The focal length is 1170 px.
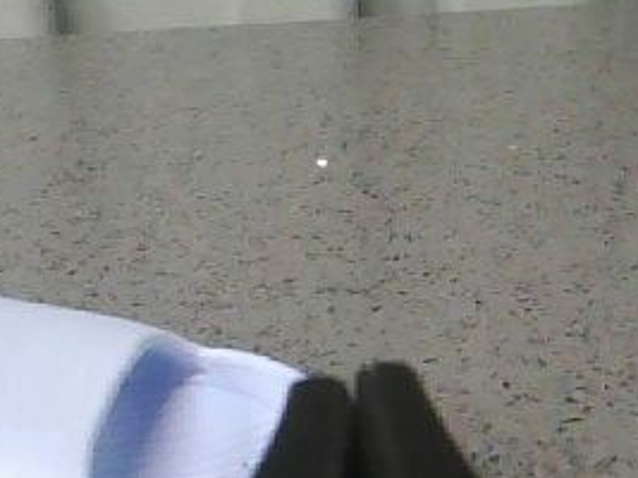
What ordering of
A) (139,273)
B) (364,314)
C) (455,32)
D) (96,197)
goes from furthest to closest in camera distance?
1. (455,32)
2. (96,197)
3. (139,273)
4. (364,314)

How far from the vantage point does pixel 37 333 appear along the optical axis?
0.836 feet

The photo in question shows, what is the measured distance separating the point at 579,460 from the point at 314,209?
161 mm

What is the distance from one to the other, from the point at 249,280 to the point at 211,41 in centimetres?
27.3

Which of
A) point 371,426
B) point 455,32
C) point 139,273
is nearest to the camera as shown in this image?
point 371,426

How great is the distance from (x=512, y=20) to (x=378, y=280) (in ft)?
0.93

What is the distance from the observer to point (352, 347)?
324 millimetres

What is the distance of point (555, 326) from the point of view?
0.32 metres

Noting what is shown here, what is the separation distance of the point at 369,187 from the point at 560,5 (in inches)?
9.84

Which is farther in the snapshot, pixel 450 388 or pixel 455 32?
pixel 455 32

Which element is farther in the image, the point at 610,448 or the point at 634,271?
the point at 634,271

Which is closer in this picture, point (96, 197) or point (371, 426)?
point (371, 426)

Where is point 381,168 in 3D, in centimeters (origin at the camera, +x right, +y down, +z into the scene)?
(2.3, -2.6, 43.5)

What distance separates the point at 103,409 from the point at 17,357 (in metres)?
0.02

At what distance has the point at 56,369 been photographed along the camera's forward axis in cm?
24.1

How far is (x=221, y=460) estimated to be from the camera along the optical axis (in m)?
0.26

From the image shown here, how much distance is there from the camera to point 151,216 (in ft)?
1.36

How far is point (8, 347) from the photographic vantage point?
0.25 meters

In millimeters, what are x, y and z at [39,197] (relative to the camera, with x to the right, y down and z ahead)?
(-104, -16, 439)

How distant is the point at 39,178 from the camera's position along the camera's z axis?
0.46m

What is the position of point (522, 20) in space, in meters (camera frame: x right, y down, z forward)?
(0.105, -0.113, 0.595)

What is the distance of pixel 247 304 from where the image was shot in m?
0.35

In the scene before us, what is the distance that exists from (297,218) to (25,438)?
192 millimetres
